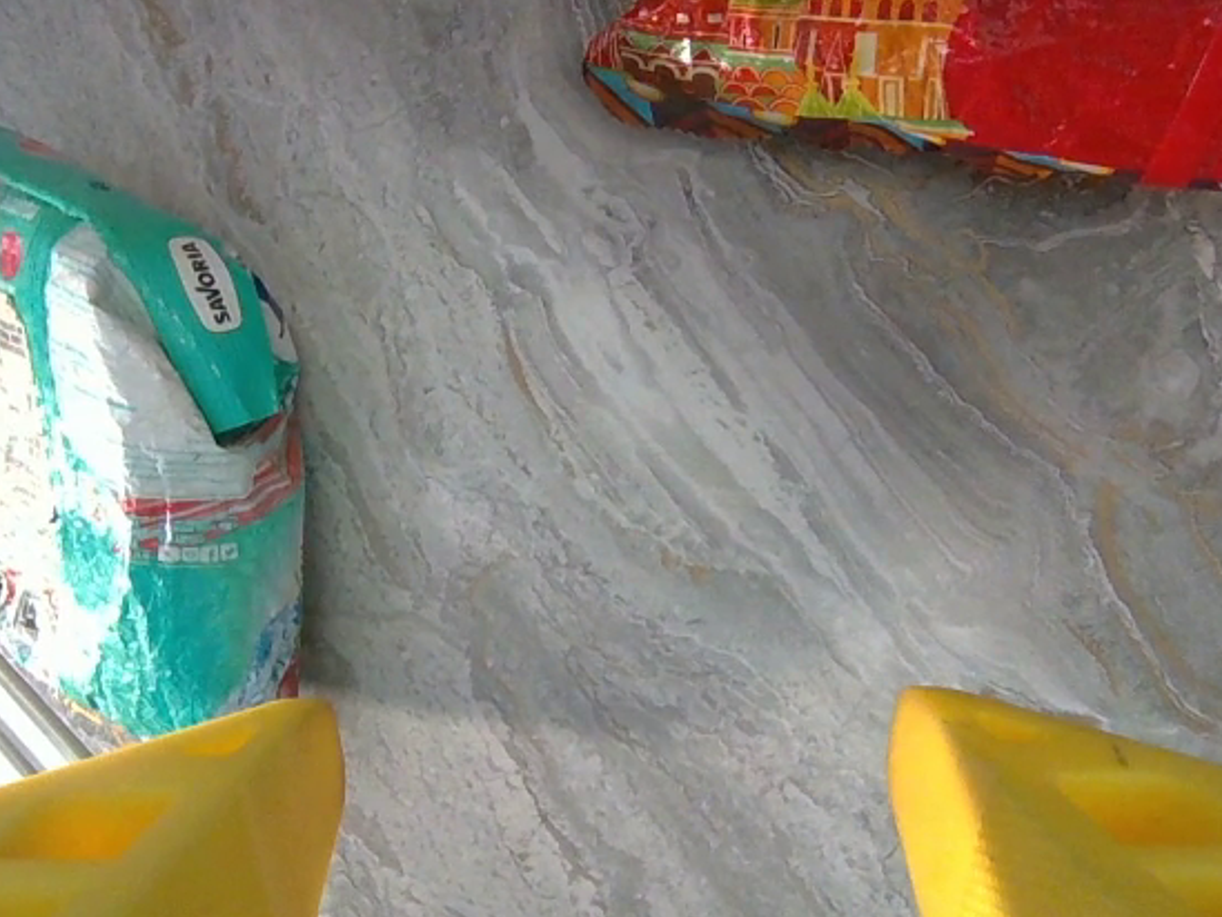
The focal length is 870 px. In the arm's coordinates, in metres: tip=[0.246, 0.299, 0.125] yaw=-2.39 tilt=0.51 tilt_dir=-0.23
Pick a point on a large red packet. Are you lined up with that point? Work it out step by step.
Large red packet: pixel (838, 16)
Going straight down, the gripper lands at: (756, 551)
Offset right in the image ≈ 0.022 m
Offset up in the image ≈ 0.100 m
Image right, in the arm's axes = (cos(yaw), sin(yaw)) = (cos(-2.39), sin(-2.39)) = (-0.731, -0.683)
Image up, in the arm's axes = (-sin(yaw), cos(yaw)) = (0.683, -0.731)
Move = offset right × image right + offset up × image up = 0.022 × (-0.731, -0.683) + 0.100 × (0.683, -0.731) = (0.052, -0.088) m
Goal = tip + move = (0.246, 0.299) + (0.052, -0.088) = (0.298, 0.211) m
Distance to move = √(0.052² + (-0.088)²) = 0.102 m
Lined up (within 0.02 m)? 0.102 ≥ 0.02, so no
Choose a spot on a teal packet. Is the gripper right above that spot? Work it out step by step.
Teal packet: pixel (136, 359)
Going straight down, the gripper lands at: (756, 551)
Offset right in the image ≈ -0.115 m
Offset up in the image ≈ 0.046 m
Image right, in the arm's axes = (cos(yaw), sin(yaw)) = (cos(-2.39), sin(-2.39)) = (-0.731, -0.683)
Image up, in the arm's axes = (-sin(yaw), cos(yaw)) = (0.683, -0.731)
Move = offset right × image right + offset up × image up = -0.115 × (-0.731, -0.683) + 0.046 × (0.683, -0.731) = (0.115, 0.045) m
Goal = tip + move = (0.246, 0.299) + (0.115, 0.045) = (0.361, 0.344) m
Distance to move = √(0.115² + 0.045²) = 0.123 m
Lined up (within 0.02 m)? 0.123 ≥ 0.02, so no
